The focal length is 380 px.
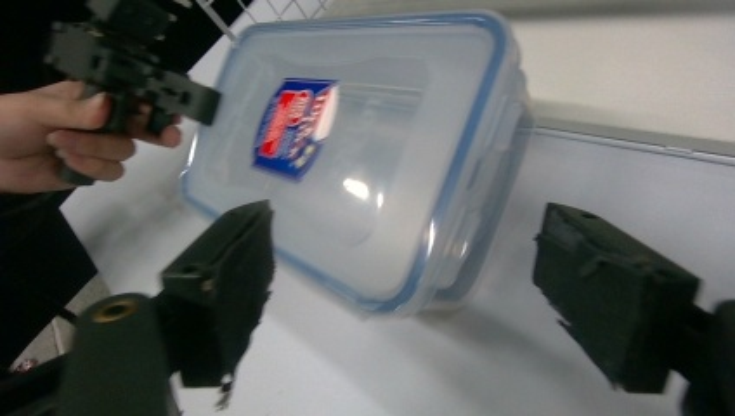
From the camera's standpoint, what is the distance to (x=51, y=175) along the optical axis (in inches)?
11.43

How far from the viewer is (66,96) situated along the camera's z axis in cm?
27.0

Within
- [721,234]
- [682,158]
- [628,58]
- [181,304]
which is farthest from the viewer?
[628,58]

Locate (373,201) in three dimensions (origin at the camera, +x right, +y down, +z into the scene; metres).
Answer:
(0.003, -0.002, 0.157)

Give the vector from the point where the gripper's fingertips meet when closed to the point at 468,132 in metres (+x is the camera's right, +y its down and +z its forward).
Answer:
(0.030, -0.035, 0.030)

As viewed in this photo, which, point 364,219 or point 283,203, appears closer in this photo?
point 364,219

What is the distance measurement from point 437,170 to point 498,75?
0.140 ft

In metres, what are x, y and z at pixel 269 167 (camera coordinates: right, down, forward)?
(-0.052, -0.021, 0.201)

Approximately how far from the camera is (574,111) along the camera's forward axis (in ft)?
0.657

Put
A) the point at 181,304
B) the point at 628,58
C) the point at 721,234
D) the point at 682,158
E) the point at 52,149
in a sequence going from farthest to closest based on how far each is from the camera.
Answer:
the point at 52,149
the point at 628,58
the point at 682,158
the point at 721,234
the point at 181,304

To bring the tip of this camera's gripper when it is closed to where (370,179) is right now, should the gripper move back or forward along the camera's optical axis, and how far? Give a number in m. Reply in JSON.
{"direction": "forward", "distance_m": 0.050}

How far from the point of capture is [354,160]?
0.561 ft

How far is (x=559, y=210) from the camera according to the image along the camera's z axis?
0.091 m

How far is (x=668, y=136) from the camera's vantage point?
0.173 metres

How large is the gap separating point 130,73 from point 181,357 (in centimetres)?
22.7

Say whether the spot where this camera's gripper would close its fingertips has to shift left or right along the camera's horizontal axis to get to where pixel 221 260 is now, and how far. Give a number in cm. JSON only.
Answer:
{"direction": "left", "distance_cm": 3.6}

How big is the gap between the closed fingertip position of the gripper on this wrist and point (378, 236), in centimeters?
3.8

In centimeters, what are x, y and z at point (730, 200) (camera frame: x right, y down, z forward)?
(15.3, -0.3, 15.7)

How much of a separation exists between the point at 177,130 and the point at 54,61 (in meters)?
0.083

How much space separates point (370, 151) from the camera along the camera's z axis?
0.168m

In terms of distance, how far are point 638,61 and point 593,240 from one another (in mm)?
174

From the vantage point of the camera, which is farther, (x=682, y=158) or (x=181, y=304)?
(x=682, y=158)

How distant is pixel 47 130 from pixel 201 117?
0.130m

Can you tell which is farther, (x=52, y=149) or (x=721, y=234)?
(x=52, y=149)

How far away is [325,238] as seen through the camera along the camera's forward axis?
16.4 centimetres

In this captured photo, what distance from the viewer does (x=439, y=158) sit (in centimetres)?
14.8

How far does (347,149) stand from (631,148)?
14.2 cm
